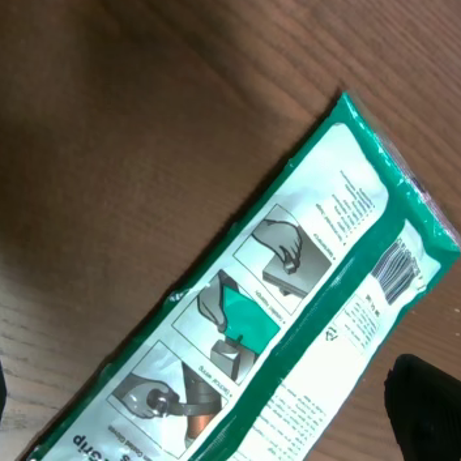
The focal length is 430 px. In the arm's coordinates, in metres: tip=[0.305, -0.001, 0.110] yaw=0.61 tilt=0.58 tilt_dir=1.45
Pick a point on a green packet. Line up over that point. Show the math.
Green packet: at (223, 387)
Where the gripper would land: (90, 287)
Error right in the image ~ 0.066 m
Error up in the image ~ -0.054 m
Image right, in the arm's axes = (cos(yaw), sin(yaw)) = (cos(0.61), sin(0.61)) = (0.820, 0.573)
Image up, in the arm's axes = (-sin(yaw), cos(yaw)) = (-0.573, 0.820)
Move = error right * image right + error up * image up = 0.066 * (0.820, 0.573) + (-0.054) * (-0.573, 0.820) = (0.085, -0.006) m
Target = tip + move = (0.305, -0.001) + (0.085, -0.006) = (0.390, -0.007) m
Length of the move = sqrt(0.085**2 + (-0.006)**2) = 0.085 m
Lined up before moving (within 0.02 m)? 0.085 >= 0.02, so no
